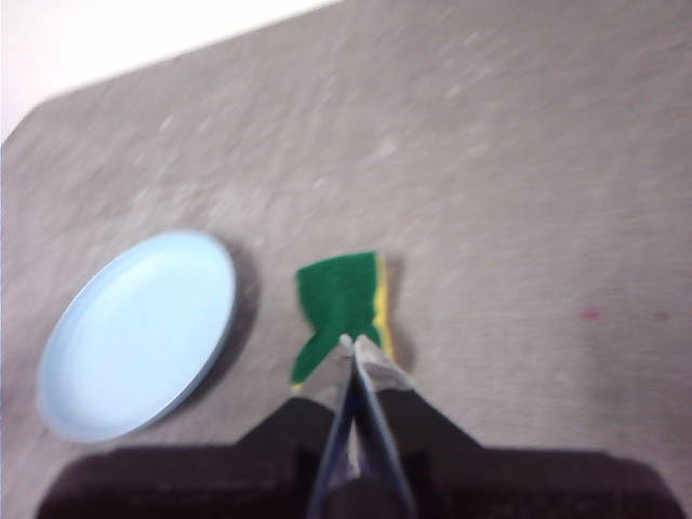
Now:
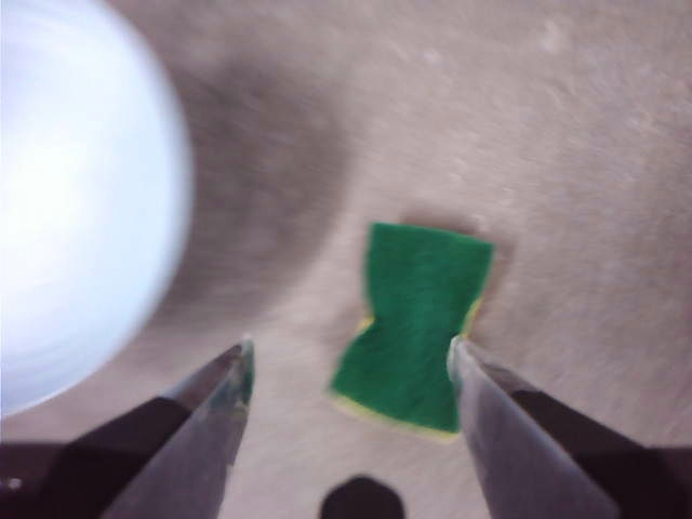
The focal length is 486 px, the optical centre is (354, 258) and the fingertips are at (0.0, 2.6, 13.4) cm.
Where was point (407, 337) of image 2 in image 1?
[336, 325]
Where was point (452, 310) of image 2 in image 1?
[362, 299]
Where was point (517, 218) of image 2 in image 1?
[397, 246]
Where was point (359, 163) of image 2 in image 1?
[288, 254]
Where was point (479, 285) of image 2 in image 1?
[376, 278]
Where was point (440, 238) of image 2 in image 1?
[341, 259]
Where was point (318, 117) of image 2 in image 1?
[257, 239]
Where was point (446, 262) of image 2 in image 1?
[348, 270]
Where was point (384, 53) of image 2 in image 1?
[289, 191]
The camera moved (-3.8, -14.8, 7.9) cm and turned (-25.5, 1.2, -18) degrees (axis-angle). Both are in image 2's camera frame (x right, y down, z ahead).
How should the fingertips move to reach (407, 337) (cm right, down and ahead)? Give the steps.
Same point in image 1: (336, 325)
Lens distortion: small
Corrected for the turn = (336, 325) rotated by (25.5, -1.2, 18) degrees = (339, 96)
Disparity in y = 96 − 337 = -241 px
Pixels from centre = 96 − 258 = -162 px
Depth = (focal length × move down − pixels from centre × move ahead) ÷ disparity = (486 × (-14.8) − (-162) × 7.9) ÷ (-241) = (-7192.8 − (-1279.8)) ÷ (-241) = -5913 ÷ (-241) = 24.5 cm
Right of the camera = (x − centre x) × depth ÷ focal length = (407 − 354) × 24.5 ÷ 486 = 2.7 cm
Down from the camera = (y − centre y) × depth ÷ focal length = (337 − 258) × 24.5 ÷ 486 = 4.0 cm
From the fingertips = (right, down, depth) − fingertips = (2.7, 4.0, 24.5) − (0.0, 2.6, 13.4) = (2.7, 1.4, 11.1) cm
If I closed now, would that point be between the fingertips? no
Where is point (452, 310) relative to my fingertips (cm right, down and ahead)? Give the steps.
Same point in image 1: (362, 299)
Lens distortion: small
Corrected for the turn = (362, 299) rotated by (25.5, -1.2, 18) degrees = (374, 77)
Disparity in y = 77 − 310 = -233 px
Pixels from centre = 77 − 258 = -181 px
Depth = (focal length × move down − pixels from centre × move ahead) ÷ disparity = (486 × (-14.8) − (-181) × 7.9) ÷ (-233) = (-7192.8 − (-1429.9)) ÷ (-233) = -5762.9 ÷ (-233) = 24.7 cm
Right of the camera = (x − centre x) × depth ÷ focal length = (452 − 354) × 24.7 ÷ 486 = 5.0 cm
Down from the camera = (y − centre y) × depth ÷ focal length = (310 − 258) × 24.7 ÷ 486 = 2.6 cm
From the fingertips = (right, down, depth) − fingertips = (5.0, 2.6, 24.7) − (0.0, 2.6, 13.4) = (5.0, 0.0, 11.3) cm
If I closed now, would that point be between the fingertips? no
